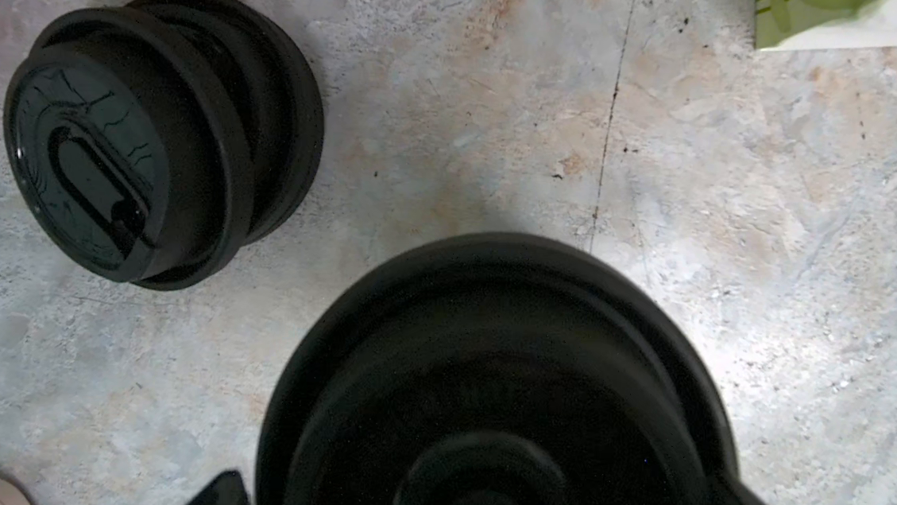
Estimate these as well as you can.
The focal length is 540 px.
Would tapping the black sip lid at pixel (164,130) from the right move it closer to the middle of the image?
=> no
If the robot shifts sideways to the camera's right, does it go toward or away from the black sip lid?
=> away from
